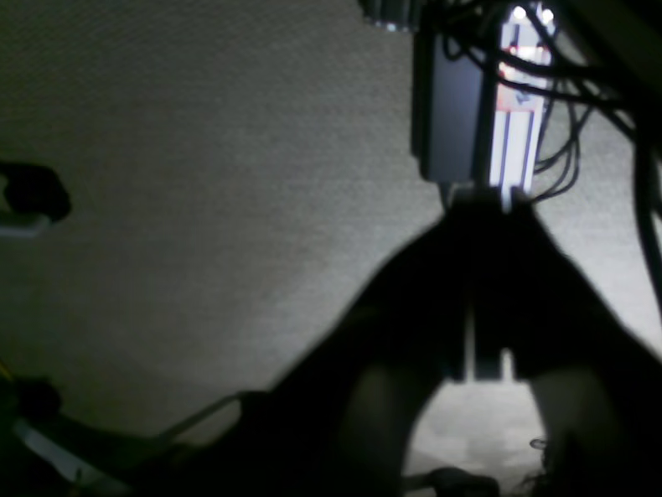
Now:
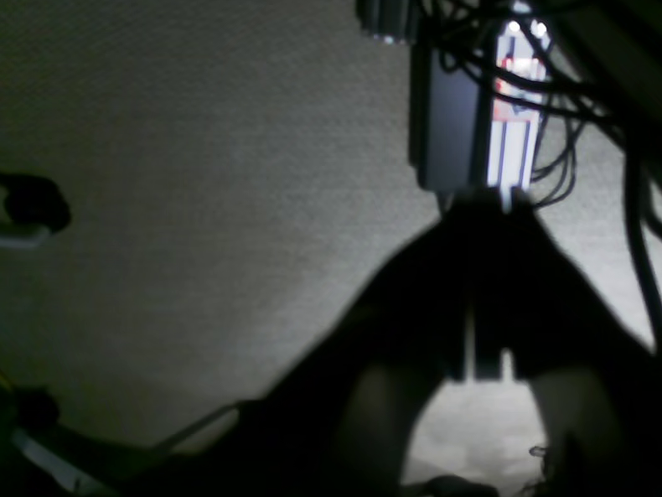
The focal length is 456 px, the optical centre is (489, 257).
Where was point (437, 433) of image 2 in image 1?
[438, 426]
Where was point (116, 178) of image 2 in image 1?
[117, 168]
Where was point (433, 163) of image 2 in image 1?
[436, 153]
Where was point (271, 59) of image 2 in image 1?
[273, 47]
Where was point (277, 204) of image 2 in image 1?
[279, 195]
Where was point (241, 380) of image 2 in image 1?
[243, 370]
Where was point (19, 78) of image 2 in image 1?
[18, 65]
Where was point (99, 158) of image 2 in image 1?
[99, 147]
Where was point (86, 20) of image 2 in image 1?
[85, 6]
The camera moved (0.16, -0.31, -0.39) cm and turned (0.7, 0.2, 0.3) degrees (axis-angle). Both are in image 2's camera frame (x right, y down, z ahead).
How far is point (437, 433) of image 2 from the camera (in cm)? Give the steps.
Same point in image 1: (438, 426)
Lens distortion: small
Without the rotation = (438, 426) rotated by (-0.7, -0.2, -0.3) degrees = (437, 433)
Shift in x = 437 - 437 = 0 px, too small to triangulate
Depth by eye: about 116.4 cm
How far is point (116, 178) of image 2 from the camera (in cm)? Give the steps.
Same point in image 1: (117, 168)
Lens distortion: small
Without the rotation = (117, 168) rotated by (-0.7, -0.2, -0.3) degrees = (115, 175)
Shift in y = 175 - 178 = -3 px, too small to triangulate
Depth by eye: about 63.2 cm
